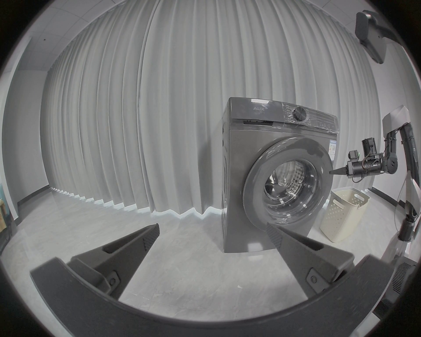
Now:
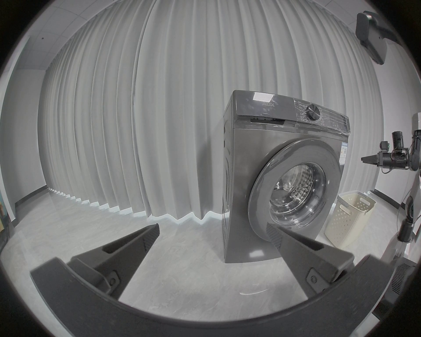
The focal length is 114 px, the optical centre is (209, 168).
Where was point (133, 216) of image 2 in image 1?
[138, 212]
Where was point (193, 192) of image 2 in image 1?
[194, 188]
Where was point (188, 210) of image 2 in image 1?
[190, 206]
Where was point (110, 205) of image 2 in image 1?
[115, 202]
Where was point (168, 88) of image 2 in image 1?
[171, 92]
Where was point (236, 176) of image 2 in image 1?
[232, 169]
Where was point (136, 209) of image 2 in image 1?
[141, 205]
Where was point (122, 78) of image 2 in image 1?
[127, 82]
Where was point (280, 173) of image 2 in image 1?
[272, 168]
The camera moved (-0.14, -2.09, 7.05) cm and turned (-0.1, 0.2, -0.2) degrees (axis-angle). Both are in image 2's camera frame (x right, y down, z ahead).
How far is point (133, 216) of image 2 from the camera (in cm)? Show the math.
Same point in image 1: (138, 212)
Lens distortion: too large to triangulate
Depth by eye ≈ 92.8 cm
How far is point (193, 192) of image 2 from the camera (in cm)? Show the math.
Same point in image 1: (194, 188)
Lens distortion: small
Without the rotation = (194, 188) rotated by (0.1, -0.2, 0.2) degrees = (194, 188)
Shift in y = 188 - 192 = -4 px, too small to triangulate
Depth by eye ≈ 86.7 cm
